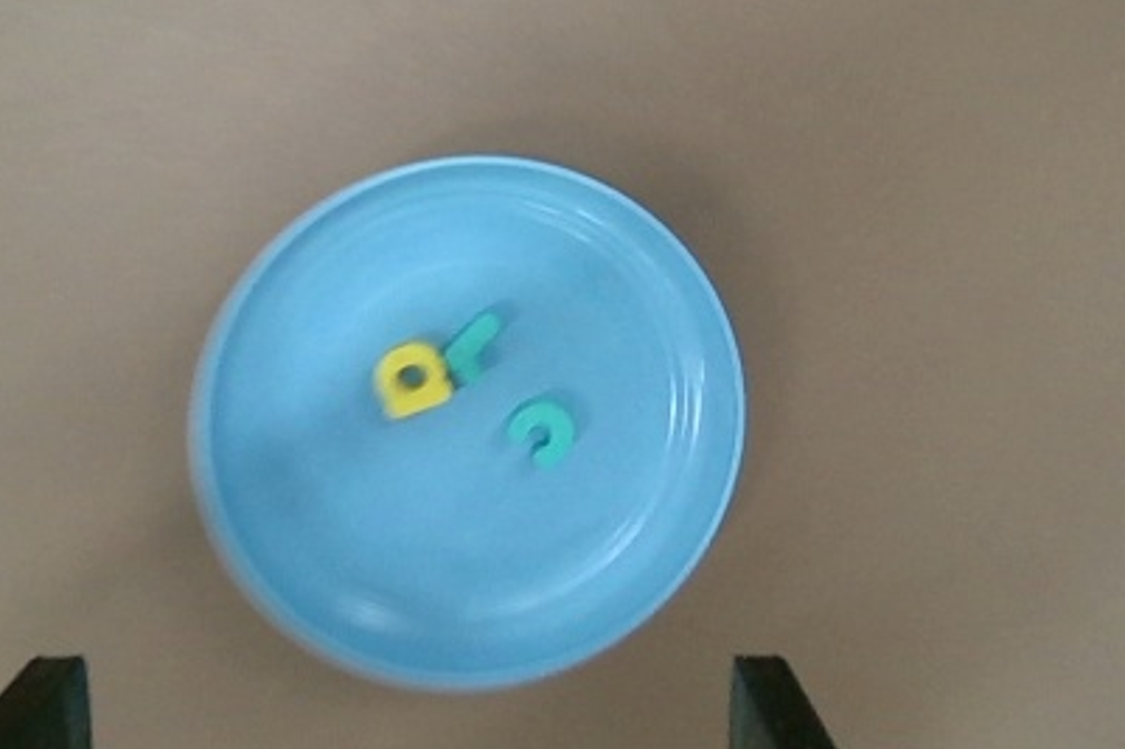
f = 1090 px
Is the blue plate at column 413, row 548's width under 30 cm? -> yes
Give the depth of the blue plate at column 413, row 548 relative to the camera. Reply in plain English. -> The depth of the blue plate at column 413, row 548 is 41.0 cm.
